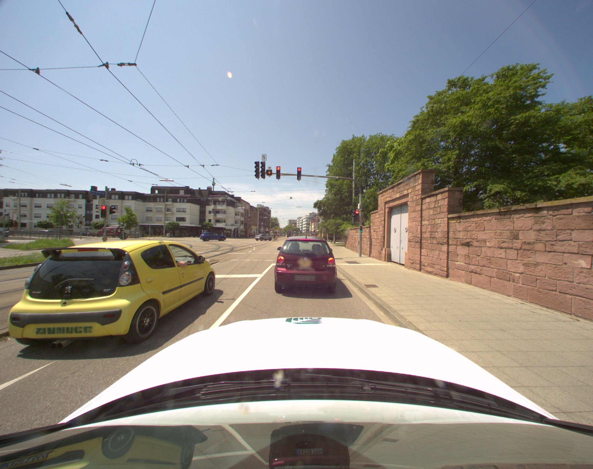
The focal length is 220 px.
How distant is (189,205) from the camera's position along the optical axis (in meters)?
65.6

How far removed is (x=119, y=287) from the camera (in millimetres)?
2959

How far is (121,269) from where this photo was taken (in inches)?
121

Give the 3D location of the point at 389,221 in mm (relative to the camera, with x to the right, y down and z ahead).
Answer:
(4838, -653, 12060)

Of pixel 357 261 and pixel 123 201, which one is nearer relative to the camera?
pixel 357 261

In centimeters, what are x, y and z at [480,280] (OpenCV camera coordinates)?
(462, 119, 570)

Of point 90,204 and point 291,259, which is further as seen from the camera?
point 90,204

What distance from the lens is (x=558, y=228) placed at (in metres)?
3.99

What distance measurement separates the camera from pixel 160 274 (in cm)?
365

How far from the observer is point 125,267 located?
3.07m

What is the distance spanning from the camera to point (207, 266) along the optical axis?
5460mm

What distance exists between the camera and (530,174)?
36.5 ft

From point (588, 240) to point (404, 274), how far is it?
15.2 feet

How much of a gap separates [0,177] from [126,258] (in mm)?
42695

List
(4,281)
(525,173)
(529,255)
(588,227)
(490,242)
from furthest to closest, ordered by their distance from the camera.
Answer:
(525,173) → (4,281) → (490,242) → (529,255) → (588,227)

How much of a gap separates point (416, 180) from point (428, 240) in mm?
2445

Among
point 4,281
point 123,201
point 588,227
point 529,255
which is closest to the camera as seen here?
point 588,227

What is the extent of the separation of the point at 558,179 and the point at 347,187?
51.1 feet

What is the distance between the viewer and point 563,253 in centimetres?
392

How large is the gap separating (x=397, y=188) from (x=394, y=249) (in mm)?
3060

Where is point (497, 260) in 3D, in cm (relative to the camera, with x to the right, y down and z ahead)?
(463, 62, 521)

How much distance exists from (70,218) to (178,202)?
24.3 meters
